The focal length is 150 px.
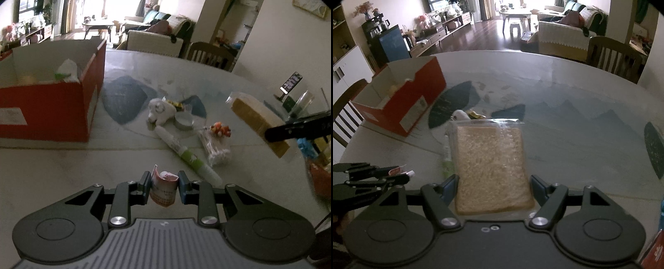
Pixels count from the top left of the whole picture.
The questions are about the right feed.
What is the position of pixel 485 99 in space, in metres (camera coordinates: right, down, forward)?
(-0.024, -0.112, 0.373)

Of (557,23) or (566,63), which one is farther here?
(557,23)

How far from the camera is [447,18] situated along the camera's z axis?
2394 millimetres

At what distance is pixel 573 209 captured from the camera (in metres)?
0.198

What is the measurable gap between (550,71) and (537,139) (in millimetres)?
258

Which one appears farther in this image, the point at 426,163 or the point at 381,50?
the point at 381,50

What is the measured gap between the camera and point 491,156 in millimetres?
133

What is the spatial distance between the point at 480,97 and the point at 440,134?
0.135 metres

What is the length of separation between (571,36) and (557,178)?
1.722 metres

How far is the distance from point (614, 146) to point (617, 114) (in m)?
0.112

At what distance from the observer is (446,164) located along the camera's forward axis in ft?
0.936

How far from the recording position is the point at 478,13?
309.7cm

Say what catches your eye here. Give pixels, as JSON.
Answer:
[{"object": "clear plastic bag", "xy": [492, 165]}]

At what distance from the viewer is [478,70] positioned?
0.453 metres

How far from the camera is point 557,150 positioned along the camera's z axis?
0.275 metres

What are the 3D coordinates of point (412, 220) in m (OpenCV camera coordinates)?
(-0.034, 0.032, 0.052)

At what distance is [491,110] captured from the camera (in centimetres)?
34.7
